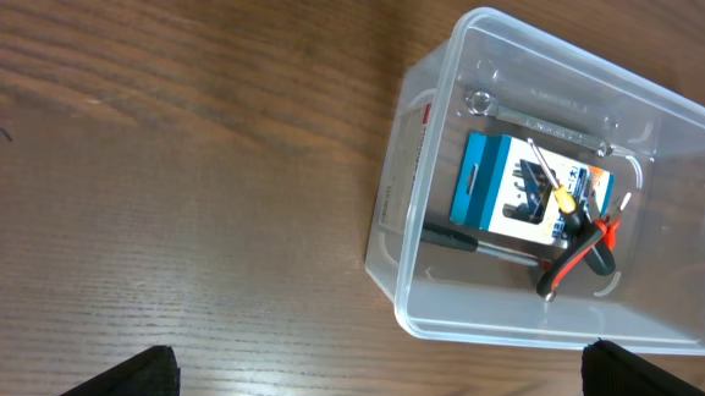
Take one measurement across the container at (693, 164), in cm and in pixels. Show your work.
Real size ≈ 18.6 cm
Edge pixels: (538, 346), (604, 60)
Size in pixels = sqrt((604 - 538)^2 + (346 - 60)^2) = 294 px
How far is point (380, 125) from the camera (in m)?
0.300
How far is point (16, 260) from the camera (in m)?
0.228
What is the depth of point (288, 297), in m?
0.290
